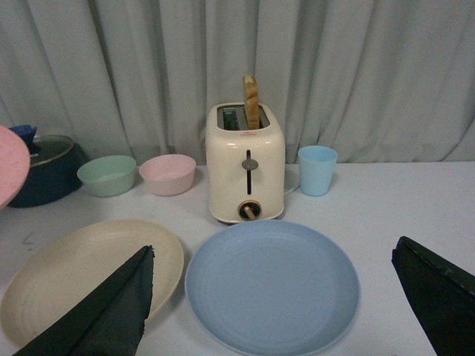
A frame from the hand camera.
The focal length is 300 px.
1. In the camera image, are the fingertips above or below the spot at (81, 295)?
Above.
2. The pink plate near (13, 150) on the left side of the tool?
Yes.
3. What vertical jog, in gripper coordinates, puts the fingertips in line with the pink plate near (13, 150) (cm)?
Down by 9.1cm.
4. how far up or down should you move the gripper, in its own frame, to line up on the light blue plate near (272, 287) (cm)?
Down by 25.4cm.
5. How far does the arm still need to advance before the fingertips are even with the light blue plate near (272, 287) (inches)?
~7.8in.
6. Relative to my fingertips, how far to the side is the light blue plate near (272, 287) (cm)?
Right by 3.9cm.
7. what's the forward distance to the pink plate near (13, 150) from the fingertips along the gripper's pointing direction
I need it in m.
~0.285m.
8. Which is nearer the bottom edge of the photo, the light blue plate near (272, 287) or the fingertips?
The light blue plate near (272, 287).
